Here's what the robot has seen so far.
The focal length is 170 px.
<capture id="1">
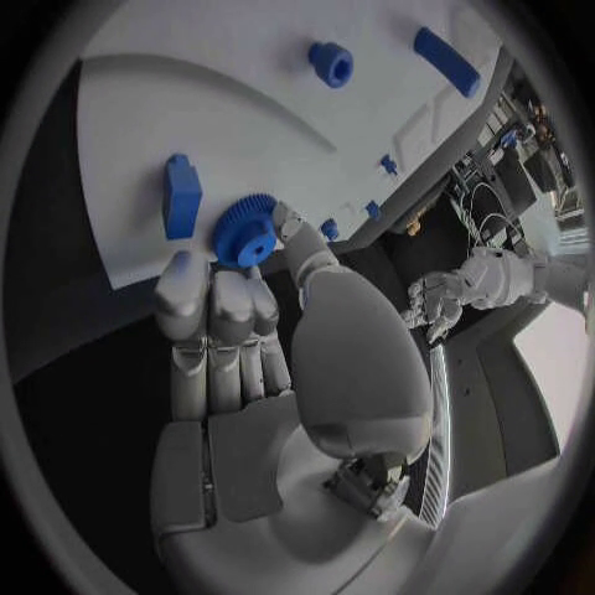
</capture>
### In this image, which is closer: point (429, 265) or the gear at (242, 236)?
the gear at (242, 236)

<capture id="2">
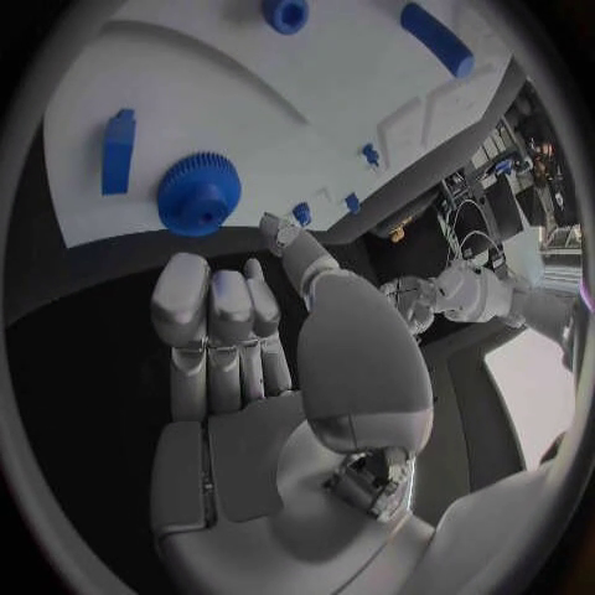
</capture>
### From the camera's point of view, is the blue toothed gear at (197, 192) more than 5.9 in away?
no

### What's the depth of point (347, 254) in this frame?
about 70 in

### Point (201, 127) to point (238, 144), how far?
about 1 in

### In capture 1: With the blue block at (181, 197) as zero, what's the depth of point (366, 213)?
about 9 in

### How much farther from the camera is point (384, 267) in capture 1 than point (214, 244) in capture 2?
73 in

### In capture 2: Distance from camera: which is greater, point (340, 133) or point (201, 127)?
point (340, 133)

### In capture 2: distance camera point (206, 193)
about 4 in

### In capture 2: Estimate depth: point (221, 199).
about 4 in

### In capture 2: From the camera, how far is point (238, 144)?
about 3 in

